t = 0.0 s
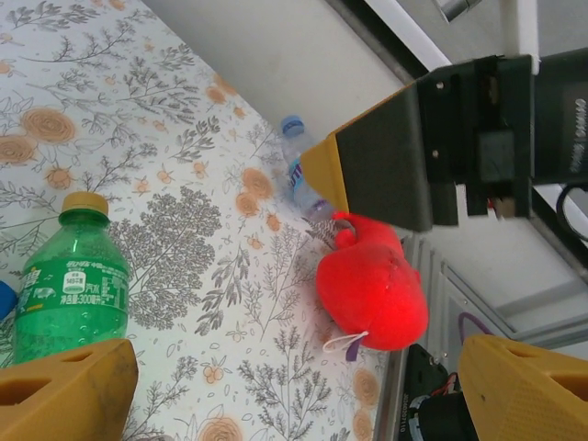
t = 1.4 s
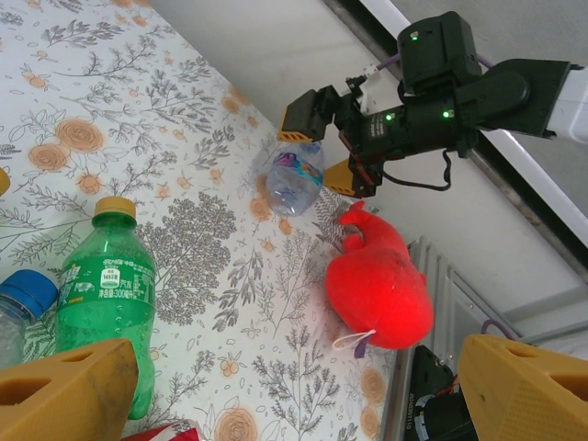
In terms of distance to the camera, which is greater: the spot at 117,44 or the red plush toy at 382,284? the spot at 117,44
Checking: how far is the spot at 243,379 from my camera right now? 31.9 cm
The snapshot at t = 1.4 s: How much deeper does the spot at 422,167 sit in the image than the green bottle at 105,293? 39.8 cm
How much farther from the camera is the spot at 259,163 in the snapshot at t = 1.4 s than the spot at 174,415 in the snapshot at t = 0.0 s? 22.4 cm
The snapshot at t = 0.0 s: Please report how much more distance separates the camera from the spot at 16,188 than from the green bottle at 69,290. 6.8 cm
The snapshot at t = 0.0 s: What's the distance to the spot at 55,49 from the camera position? 36.1 cm
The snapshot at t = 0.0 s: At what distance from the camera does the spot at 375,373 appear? 41.2 cm
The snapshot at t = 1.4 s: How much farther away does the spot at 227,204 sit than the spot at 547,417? 35.0 cm
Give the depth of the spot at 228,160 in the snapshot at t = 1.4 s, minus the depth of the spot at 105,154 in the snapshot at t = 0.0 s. 11.5 cm
